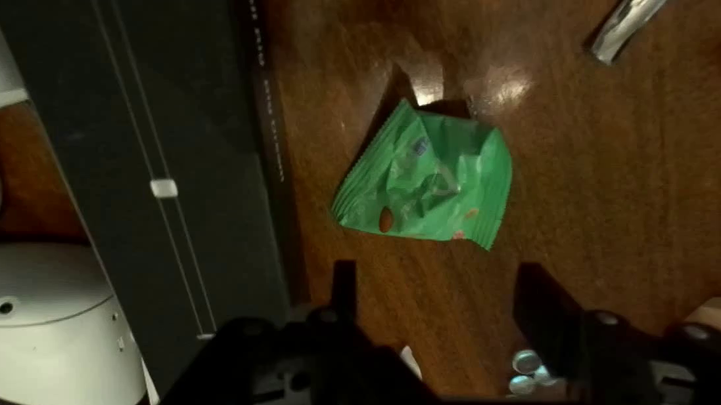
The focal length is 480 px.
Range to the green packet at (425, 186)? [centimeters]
approx. 23.8 cm
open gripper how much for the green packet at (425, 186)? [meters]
approx. 0.080 m
